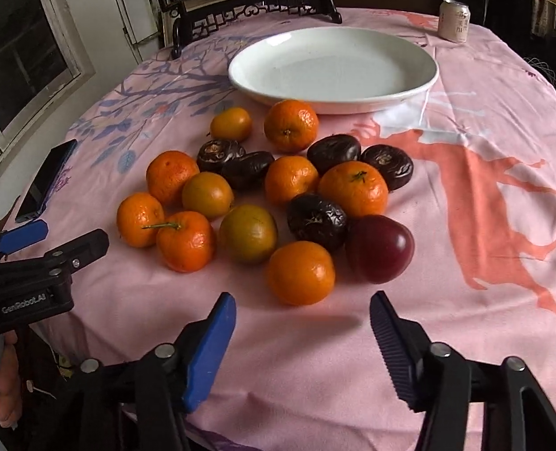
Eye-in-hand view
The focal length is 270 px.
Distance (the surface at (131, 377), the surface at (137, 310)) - 10.6 cm
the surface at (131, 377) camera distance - 6.8 cm
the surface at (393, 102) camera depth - 21.6 cm
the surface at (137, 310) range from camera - 16.2 cm
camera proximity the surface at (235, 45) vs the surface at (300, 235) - the surface at (300, 235)
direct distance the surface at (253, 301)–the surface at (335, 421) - 8.3 cm
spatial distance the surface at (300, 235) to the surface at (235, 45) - 47.2 cm
